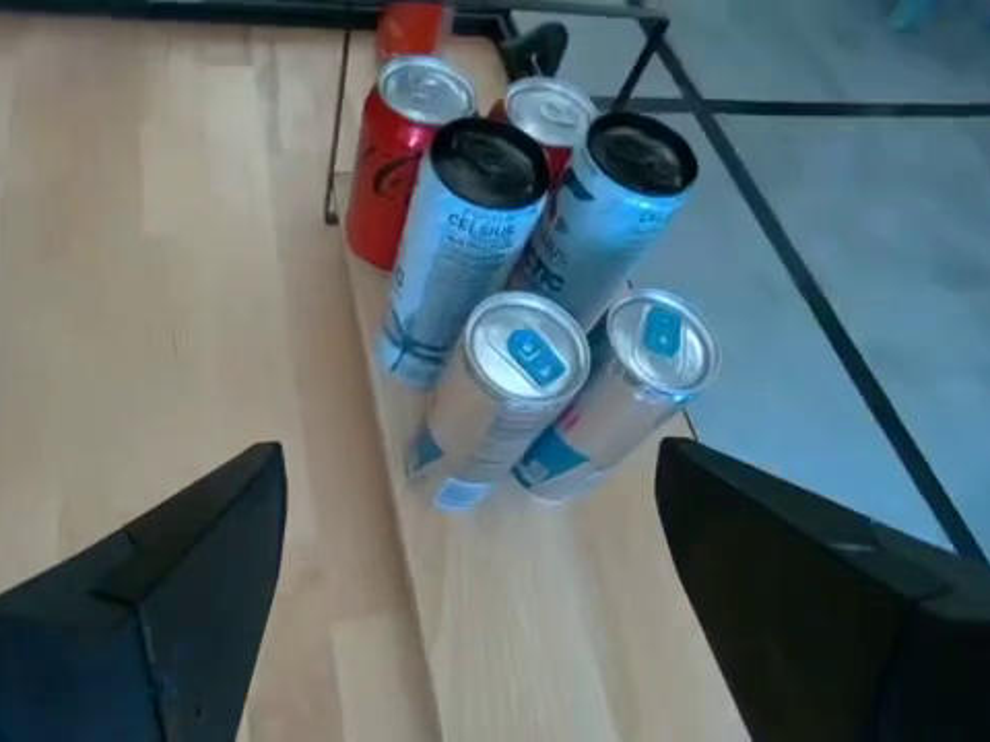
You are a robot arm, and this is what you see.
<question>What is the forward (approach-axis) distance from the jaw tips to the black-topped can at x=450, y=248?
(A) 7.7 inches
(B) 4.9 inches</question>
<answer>(A) 7.7 inches</answer>
